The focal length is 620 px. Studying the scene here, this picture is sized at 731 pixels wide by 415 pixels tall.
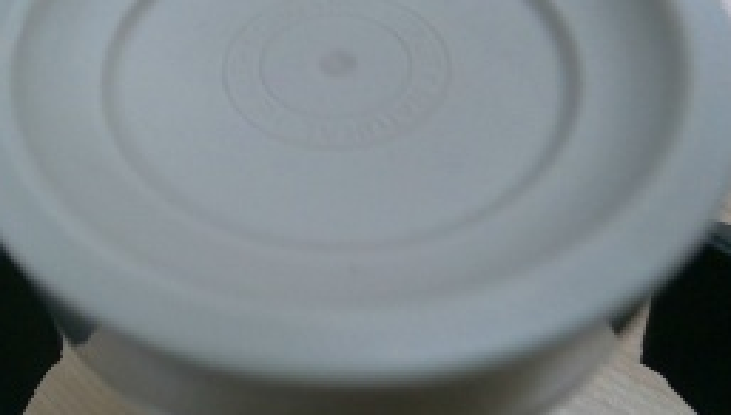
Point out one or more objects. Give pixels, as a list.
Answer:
- container (339, 72)

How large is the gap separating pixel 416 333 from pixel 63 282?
31 millimetres

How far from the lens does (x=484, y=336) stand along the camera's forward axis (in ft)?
0.175

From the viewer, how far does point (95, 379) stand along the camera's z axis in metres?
0.127

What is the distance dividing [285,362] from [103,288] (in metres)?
0.017

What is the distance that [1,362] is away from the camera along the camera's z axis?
0.070 m

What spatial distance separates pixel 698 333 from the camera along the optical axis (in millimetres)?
85

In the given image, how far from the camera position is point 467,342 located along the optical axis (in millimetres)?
53

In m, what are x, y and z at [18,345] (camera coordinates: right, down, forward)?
(-0.044, 0.018, 0.074)

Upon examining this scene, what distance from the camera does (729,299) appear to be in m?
0.080

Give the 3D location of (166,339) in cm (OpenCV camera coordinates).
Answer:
(-1.7, 1.1, 5.2)

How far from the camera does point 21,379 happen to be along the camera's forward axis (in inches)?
2.95

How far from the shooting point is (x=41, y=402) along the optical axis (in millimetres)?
124
